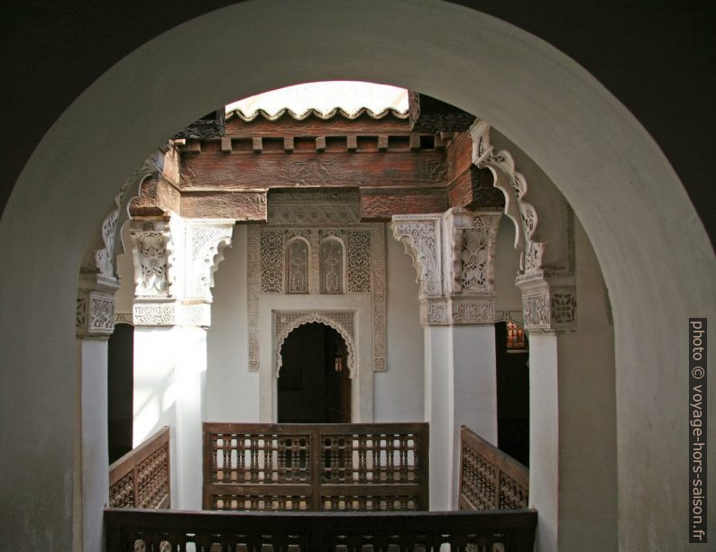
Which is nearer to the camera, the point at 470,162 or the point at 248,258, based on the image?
the point at 470,162

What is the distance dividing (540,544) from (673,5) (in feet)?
7.98

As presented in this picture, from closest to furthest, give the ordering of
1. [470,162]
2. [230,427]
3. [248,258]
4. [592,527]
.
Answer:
[592,527] < [470,162] < [230,427] < [248,258]

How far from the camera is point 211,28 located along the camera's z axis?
163 cm

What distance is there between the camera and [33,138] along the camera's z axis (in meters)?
1.49

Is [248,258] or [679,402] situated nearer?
[679,402]

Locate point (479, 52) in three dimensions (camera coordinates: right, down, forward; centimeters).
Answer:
(33, -61, 183)

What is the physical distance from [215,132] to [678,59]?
2.53 meters

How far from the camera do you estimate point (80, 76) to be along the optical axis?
151 cm

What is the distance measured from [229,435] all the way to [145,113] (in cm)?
432

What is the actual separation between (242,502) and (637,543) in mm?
4476

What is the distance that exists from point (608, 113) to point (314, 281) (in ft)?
20.4

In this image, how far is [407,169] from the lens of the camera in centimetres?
560

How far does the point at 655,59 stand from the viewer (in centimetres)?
152

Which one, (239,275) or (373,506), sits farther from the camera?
(239,275)

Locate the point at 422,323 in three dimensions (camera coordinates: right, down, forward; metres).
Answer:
(0.58, 0.43, 6.01)

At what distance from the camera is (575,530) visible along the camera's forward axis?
2887 millimetres

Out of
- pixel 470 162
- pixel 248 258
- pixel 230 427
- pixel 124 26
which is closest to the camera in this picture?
pixel 124 26

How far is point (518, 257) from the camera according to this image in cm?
777

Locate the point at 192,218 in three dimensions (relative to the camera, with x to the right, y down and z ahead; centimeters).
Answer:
(-141, -49, 567)

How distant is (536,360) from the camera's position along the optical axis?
10.5 ft

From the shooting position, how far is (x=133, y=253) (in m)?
5.49

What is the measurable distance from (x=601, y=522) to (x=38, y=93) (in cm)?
269
